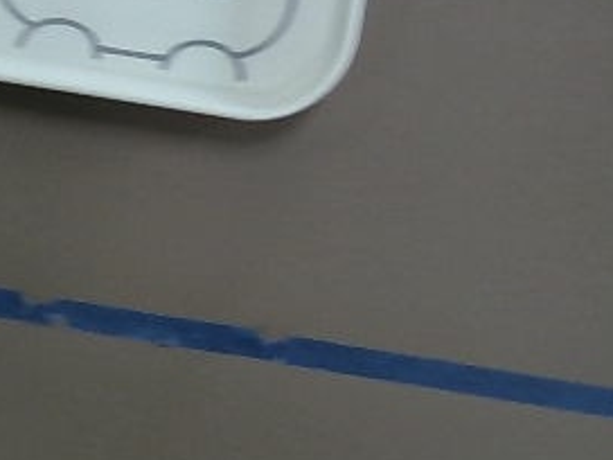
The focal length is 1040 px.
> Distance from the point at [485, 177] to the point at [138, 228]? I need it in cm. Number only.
11.9
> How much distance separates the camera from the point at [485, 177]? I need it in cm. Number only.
36.2
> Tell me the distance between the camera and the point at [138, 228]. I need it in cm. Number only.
35.2
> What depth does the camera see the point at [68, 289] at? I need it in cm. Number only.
35.0
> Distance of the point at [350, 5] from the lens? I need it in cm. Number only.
35.0
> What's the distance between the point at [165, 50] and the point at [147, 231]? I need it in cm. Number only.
6.2
